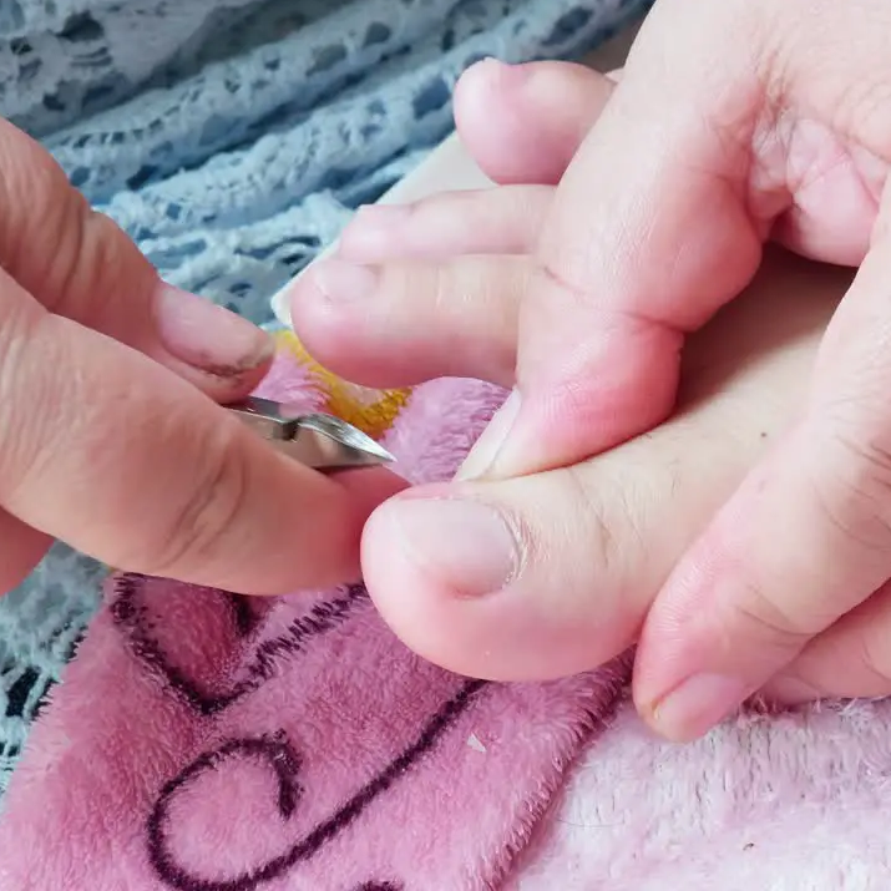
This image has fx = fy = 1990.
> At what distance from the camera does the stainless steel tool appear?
about 22.1 centimeters
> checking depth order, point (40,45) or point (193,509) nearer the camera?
point (193,509)
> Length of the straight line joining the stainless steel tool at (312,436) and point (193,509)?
about 2.1 centimeters
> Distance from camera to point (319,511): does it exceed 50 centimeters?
no
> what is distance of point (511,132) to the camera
about 25.9 centimeters
